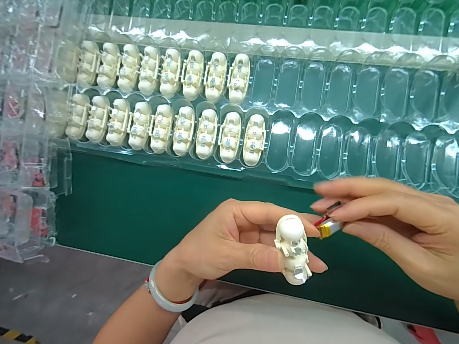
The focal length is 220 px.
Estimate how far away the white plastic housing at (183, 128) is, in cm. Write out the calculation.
Opposite edges: (187, 106), (180, 156)
Real span ≈ 6.6 cm
Span in the image = √((187 − 180)² + (156 − 106)²) = 50 px
Depth = focal length × real span / span in the image = 220 × 6.6 / 50 = 29.0 cm
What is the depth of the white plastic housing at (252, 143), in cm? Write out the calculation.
Opposite edges: (257, 114), (250, 167)
Real span ≈ 6.6 cm
Span in the image = √((257 − 250)² + (167 − 114)²) = 53 px
Depth = focal length × real span / span in the image = 220 × 6.6 / 53 = 27.4 cm
